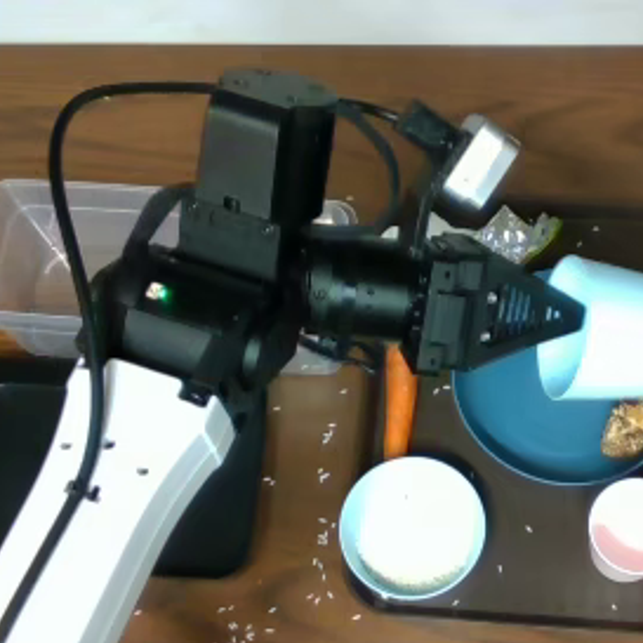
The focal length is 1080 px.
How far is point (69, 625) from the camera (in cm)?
42.0
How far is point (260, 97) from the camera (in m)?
0.49
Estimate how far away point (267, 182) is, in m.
0.49
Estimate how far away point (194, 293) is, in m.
0.47
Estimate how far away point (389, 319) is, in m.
0.55
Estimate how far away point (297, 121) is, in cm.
49.3
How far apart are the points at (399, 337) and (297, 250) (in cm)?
6.9
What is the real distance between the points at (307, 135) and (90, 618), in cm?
23.6
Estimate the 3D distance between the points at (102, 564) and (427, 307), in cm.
19.7
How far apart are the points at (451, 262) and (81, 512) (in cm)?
20.8
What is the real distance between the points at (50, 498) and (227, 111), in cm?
18.4
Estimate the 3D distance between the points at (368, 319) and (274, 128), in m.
0.11
